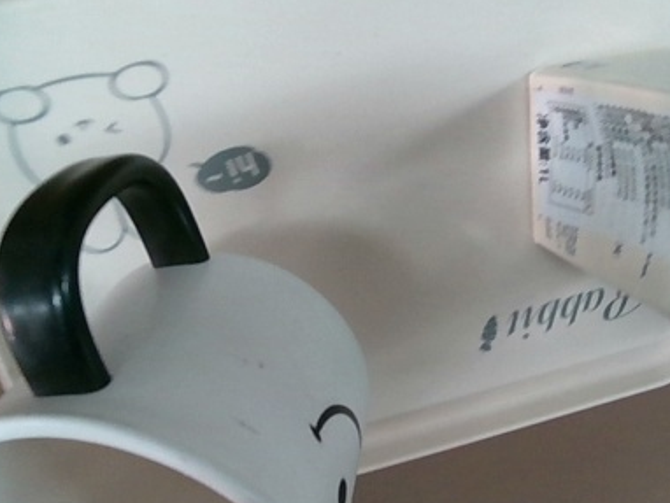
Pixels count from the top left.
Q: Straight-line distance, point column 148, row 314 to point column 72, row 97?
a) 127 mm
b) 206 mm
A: a
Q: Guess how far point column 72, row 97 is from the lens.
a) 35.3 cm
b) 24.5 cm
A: b
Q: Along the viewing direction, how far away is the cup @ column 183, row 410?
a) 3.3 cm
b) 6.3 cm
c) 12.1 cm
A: c
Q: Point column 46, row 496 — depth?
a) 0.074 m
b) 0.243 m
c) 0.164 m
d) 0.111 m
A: c
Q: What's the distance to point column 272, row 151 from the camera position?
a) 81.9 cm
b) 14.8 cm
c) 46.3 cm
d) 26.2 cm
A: d
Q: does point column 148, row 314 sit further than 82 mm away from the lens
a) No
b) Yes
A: b
